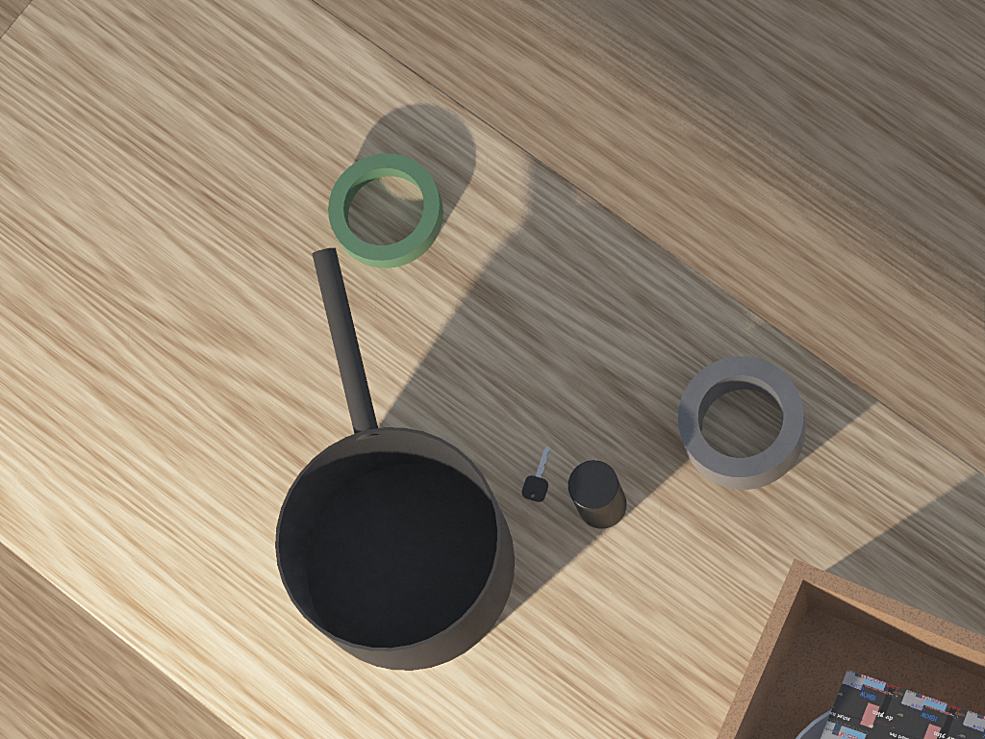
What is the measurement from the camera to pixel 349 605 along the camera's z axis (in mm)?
2758

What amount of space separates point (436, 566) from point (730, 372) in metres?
0.319

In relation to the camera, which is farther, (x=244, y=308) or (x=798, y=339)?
(x=798, y=339)

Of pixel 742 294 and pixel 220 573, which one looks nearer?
pixel 220 573

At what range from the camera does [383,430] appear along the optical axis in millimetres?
2682

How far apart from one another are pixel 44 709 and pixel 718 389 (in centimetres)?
120.9

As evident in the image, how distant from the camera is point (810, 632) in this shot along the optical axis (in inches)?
106.11

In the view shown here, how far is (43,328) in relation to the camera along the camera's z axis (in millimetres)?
2875

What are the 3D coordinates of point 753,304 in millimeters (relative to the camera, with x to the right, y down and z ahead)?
(312, -77, 3633)

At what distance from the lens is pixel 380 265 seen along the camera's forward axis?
2.836m

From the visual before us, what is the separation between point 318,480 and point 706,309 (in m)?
0.390

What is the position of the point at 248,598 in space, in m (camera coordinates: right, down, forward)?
(-0.222, 0.209, 2.777)

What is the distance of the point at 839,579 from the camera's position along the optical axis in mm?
2586

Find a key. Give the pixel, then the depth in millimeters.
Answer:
(537,481), 2766 millimeters

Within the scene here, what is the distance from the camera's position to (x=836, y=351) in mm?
3603

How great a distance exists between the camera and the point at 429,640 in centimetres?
262.6

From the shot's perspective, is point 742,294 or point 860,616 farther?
point 742,294

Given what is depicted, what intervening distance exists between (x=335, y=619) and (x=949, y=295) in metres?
1.131
